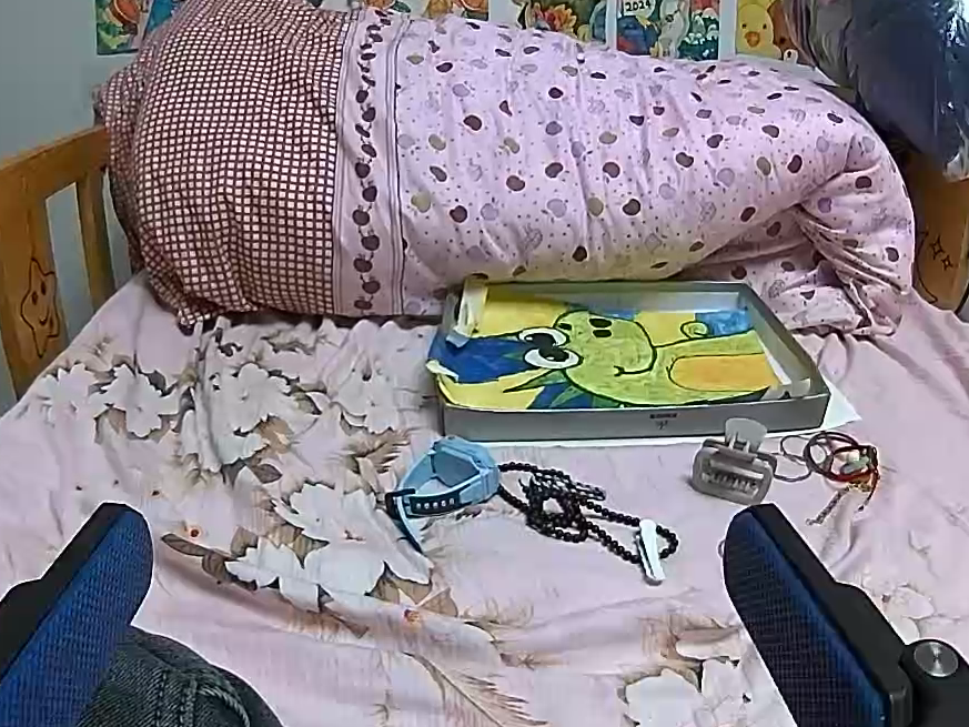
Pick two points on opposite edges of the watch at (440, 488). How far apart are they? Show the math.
Actual size ~ 8.2 cm
Edges: (397, 523), (488, 451)
Size in the image = sqrt((488 - 397)**2 + (523 - 451)**2) = 116 px
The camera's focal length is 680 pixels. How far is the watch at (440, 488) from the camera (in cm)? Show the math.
Distance = focal length * actual size / size in the image = 680 * 8.2 / 116 = 48.1 cm
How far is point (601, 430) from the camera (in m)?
0.538
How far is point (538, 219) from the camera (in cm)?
68.6
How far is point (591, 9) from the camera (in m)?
1.304
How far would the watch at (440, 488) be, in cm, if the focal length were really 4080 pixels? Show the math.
Distance = focal length * actual size / size in the image = 4080 * 8.2 / 116 = 288.4 cm
